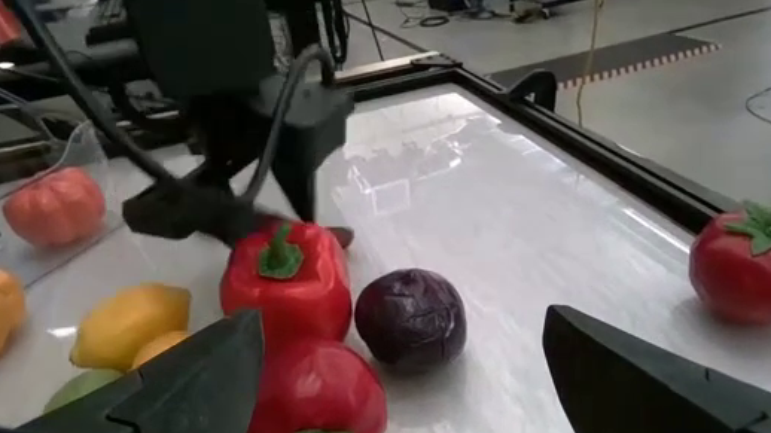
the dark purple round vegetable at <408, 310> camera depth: 26.2 centimeters
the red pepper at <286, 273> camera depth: 26.9 centimeters
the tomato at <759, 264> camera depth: 25.1 centimeters
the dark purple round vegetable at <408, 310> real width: 6.1 centimeters
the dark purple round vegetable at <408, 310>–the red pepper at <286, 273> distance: 7.0 centimeters
